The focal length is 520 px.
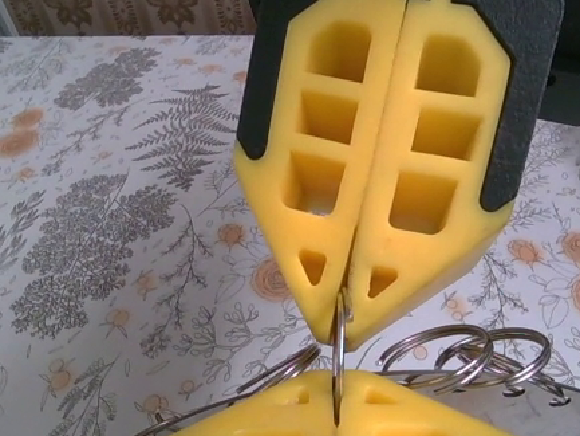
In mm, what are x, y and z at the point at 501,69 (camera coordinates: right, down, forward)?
(36, -25, 86)

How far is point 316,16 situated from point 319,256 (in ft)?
0.14

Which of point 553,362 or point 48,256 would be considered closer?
point 553,362

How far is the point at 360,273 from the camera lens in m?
0.09

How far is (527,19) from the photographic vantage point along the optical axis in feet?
0.28

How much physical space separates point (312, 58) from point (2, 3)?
2.479 feet

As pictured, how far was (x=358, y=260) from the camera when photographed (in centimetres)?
9.2

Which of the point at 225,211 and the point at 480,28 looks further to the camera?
the point at 225,211

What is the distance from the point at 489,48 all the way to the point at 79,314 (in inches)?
12.68

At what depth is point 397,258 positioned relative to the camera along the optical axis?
9.1 cm

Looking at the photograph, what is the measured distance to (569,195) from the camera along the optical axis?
0.37 metres

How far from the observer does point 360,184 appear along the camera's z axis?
0.302 feet

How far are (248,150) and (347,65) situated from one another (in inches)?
1.03

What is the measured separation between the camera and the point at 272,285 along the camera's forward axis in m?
0.34

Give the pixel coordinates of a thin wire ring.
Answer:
(336,352)

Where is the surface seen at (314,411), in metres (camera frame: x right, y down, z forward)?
(0.004, 0.028, 0.075)

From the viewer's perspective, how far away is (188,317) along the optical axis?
1.096 feet

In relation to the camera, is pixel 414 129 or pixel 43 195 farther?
pixel 43 195
